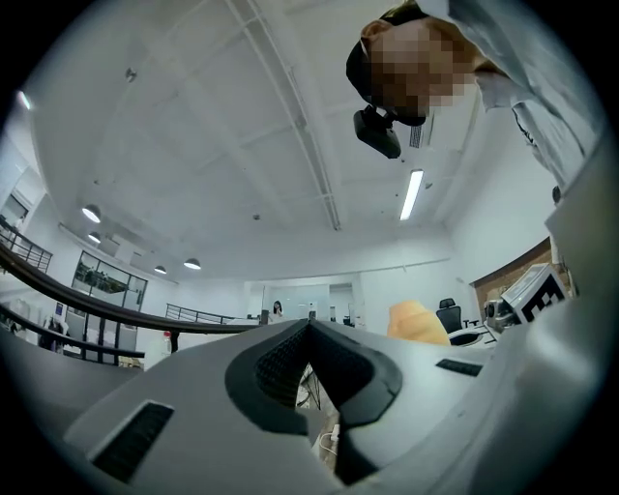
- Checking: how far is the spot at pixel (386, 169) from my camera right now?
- about 242 centimeters
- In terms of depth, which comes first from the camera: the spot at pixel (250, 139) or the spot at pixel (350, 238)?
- the spot at pixel (250, 139)
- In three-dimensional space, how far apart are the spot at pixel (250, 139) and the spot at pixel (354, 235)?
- about 330 centimeters
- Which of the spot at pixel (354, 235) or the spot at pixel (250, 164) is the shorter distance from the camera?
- the spot at pixel (250, 164)
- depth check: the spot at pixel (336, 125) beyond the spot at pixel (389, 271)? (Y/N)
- N
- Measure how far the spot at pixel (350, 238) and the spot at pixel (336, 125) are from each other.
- about 277 centimeters
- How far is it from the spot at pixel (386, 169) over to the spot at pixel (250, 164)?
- about 265 centimeters
